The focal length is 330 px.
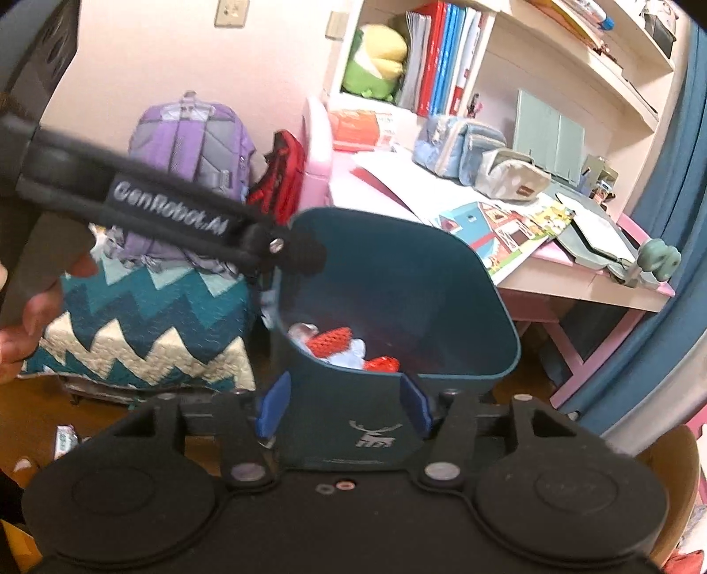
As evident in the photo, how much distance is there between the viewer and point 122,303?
0.62 m

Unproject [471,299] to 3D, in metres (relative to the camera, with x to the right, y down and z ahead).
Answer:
(0.144, -0.002, 0.363)

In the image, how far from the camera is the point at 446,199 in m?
0.43

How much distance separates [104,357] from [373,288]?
23.65 inches

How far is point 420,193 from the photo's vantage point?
427 millimetres

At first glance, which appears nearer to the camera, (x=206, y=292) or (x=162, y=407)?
(x=162, y=407)

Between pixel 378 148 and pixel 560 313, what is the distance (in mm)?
1152

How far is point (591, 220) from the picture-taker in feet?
1.89

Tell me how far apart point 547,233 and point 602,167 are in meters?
0.79

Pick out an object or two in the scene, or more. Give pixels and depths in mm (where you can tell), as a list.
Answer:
- red net (329, 340)
- small wrapper (63, 439)
- bin (397, 282): 431 mm
- zigzag quilt (146, 335): 584 mm

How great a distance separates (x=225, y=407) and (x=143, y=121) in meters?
0.88

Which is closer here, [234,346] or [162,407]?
[162,407]

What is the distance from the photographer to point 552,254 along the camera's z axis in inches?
18.47

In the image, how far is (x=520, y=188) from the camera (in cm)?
48.4

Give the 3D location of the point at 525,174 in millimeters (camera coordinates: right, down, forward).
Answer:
(294, -208, 457)

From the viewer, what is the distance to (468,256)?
14.61 inches

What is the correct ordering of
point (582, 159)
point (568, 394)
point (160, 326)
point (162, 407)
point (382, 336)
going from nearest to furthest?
point (162, 407) < point (382, 336) < point (160, 326) < point (582, 159) < point (568, 394)

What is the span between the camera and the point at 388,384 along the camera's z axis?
8.80 inches
